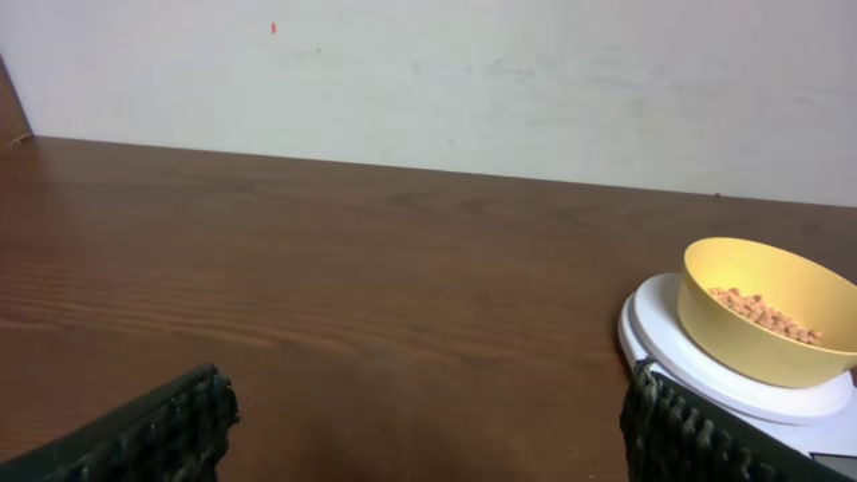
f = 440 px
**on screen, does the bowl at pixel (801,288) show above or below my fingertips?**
Above.

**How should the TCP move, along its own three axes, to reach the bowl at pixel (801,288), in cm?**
Right by 27.3 cm, then down by 9.9 cm, then forward by 20.0 cm.

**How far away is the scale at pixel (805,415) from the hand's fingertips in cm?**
Roughly 28.3 cm.

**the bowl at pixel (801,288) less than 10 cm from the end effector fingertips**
No.

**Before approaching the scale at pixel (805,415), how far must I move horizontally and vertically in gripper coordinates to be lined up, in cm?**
Right by 22.2 cm, then down by 13.3 cm.

